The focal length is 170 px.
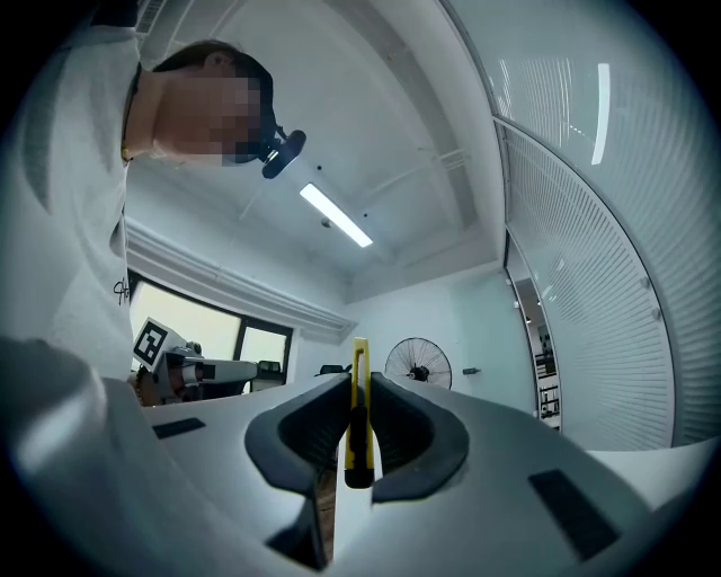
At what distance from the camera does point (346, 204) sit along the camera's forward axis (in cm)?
239.4

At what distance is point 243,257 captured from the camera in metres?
2.281

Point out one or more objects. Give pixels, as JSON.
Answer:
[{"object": "knife", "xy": [358, 417]}]

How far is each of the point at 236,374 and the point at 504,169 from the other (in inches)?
70.31

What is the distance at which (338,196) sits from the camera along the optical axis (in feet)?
7.464

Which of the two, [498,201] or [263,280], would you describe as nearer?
[498,201]

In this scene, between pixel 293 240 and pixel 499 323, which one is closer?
pixel 499 323

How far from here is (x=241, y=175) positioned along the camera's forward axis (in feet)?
6.058

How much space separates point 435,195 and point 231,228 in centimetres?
324.1

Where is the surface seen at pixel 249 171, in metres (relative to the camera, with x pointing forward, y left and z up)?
(1.835, 1.563, 1.632)

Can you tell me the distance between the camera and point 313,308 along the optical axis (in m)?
2.767

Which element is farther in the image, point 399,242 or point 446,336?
point 399,242

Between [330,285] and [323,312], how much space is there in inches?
35.47

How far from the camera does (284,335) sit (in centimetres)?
288.8

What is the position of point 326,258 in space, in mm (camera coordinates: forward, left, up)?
(3627, 783, 667)

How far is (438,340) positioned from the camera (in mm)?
2327

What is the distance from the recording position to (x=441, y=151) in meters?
1.789

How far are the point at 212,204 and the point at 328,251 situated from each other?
227.5cm
